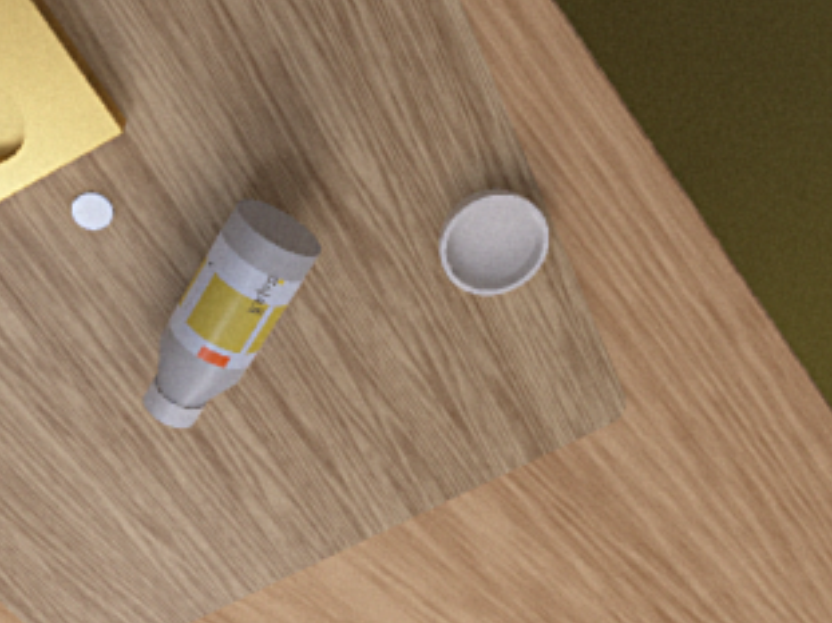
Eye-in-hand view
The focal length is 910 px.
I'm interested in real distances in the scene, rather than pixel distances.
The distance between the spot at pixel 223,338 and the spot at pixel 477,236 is 14.3 centimetres.
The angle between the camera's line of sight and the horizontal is 58 deg.
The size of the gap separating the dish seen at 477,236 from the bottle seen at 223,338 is 6.4 centimetres.
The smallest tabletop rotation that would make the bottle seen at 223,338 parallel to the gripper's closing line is 60 deg.
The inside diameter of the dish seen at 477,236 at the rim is 5.3 centimetres.
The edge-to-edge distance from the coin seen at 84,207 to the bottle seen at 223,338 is 4.8 centimetres.
